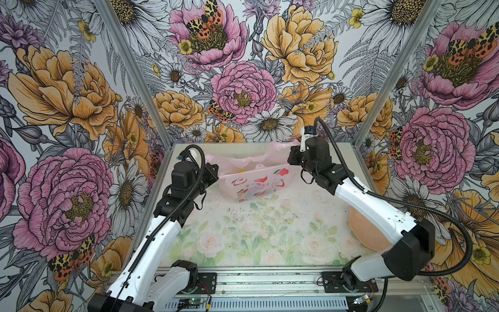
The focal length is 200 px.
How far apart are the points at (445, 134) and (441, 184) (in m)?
0.182
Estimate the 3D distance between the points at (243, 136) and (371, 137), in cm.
75.3
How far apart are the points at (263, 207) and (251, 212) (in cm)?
6.3
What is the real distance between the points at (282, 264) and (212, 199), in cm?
43.7
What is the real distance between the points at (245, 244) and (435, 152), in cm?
82.5
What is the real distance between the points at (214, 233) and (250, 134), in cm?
62.4
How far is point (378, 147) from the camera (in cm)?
107.1
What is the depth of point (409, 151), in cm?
86.3
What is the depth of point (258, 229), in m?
0.891
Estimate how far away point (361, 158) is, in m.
1.225
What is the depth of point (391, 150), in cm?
97.6
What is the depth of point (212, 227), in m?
0.901
